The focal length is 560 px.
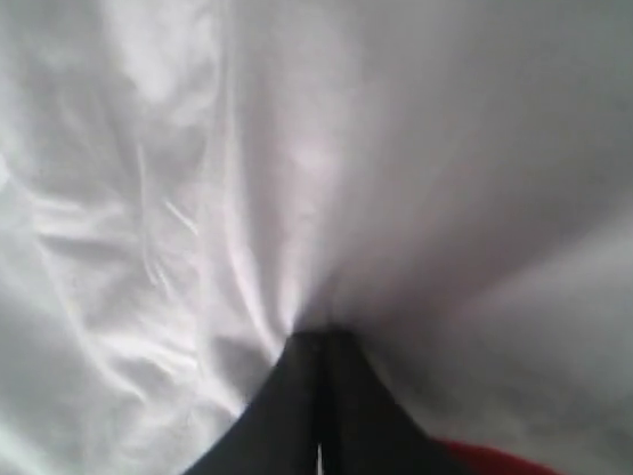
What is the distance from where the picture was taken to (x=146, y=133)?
11.8 centimetres

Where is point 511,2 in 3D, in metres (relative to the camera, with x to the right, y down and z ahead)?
(0.030, -0.037, 0.087)

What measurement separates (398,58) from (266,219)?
0.133 ft

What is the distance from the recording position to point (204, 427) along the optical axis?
0.423 feet

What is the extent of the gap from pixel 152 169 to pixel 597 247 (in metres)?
0.089

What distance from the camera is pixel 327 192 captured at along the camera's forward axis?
108 mm

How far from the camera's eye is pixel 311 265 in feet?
0.372

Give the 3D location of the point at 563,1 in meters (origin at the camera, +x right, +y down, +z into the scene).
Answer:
(0.038, -0.036, 0.085)

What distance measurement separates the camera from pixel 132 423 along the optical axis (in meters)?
0.136

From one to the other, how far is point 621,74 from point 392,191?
4.1 centimetres

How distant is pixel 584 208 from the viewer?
9.6 centimetres

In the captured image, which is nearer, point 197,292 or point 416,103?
point 416,103

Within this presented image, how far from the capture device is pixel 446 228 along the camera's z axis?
0.104 meters

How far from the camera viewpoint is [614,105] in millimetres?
88

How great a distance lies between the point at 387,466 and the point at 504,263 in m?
0.047

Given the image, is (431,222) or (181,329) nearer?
(431,222)

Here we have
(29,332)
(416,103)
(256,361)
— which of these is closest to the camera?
(416,103)

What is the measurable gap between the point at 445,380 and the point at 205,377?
53mm

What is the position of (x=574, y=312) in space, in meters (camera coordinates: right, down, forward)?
(0.046, 0.013, 0.100)

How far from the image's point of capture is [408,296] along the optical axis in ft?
0.362

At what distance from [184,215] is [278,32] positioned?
4.6 centimetres

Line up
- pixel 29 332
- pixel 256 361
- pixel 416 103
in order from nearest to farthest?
pixel 416 103 < pixel 256 361 < pixel 29 332
